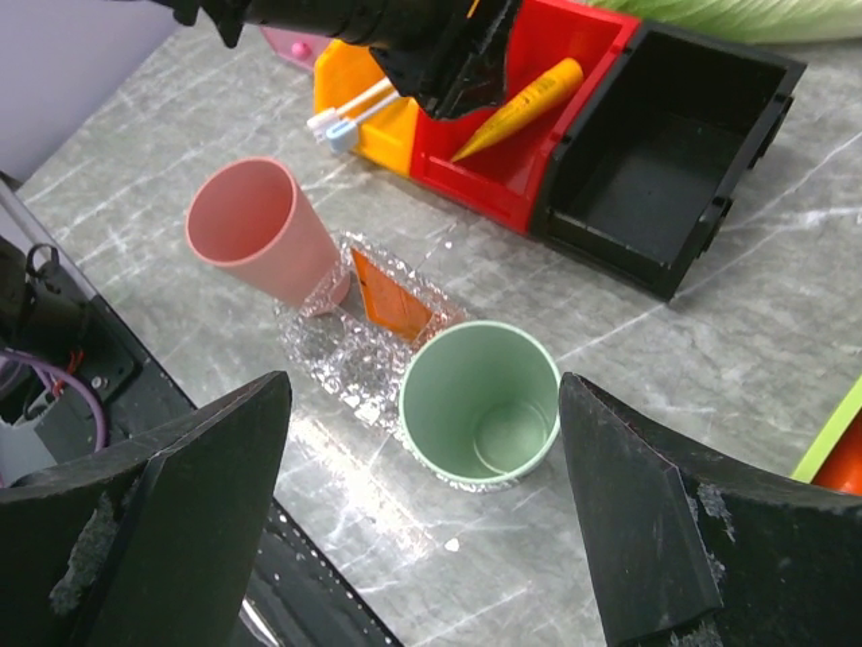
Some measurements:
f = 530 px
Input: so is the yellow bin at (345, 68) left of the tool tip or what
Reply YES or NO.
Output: YES.
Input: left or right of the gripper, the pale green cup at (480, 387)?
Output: Right.
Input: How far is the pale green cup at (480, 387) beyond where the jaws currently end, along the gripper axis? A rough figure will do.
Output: 12 centimeters.
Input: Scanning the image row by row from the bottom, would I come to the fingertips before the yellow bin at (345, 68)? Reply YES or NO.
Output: YES.
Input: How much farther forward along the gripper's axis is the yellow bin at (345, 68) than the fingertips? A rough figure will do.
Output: 41 centimeters.
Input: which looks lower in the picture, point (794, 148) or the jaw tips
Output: The jaw tips.
